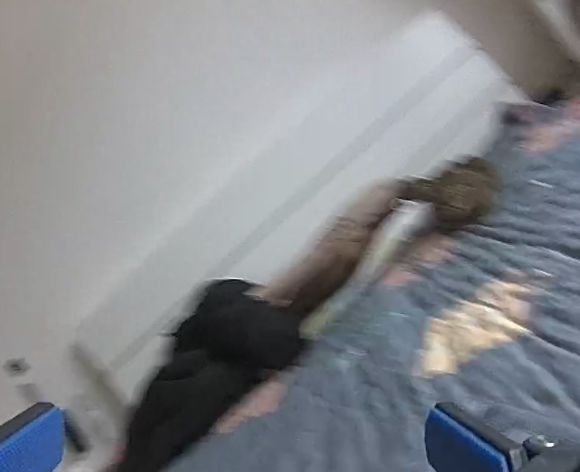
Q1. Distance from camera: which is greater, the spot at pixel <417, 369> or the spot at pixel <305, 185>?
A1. the spot at pixel <305, 185>

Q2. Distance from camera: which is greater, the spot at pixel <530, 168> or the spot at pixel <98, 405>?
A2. the spot at pixel <98, 405>

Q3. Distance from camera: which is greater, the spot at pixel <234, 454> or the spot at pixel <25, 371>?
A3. the spot at pixel <25, 371>

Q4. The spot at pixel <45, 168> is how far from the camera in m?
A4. 1.84 meters

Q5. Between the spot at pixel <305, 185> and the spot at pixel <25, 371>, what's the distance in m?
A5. 1.25 meters

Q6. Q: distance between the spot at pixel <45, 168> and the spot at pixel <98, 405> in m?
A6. 0.89 meters

